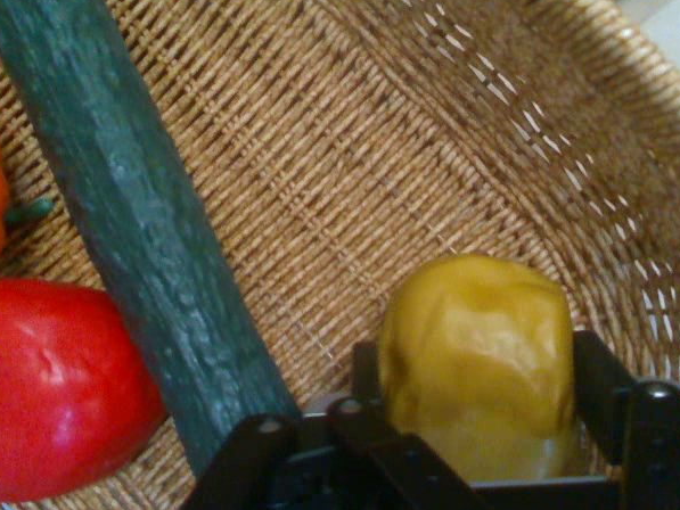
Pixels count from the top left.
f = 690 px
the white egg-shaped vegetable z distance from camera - White egg-shaped vegetable not visible
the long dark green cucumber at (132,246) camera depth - 21cm
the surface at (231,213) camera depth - 25cm
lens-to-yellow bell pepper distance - 17cm
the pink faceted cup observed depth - Not in frame
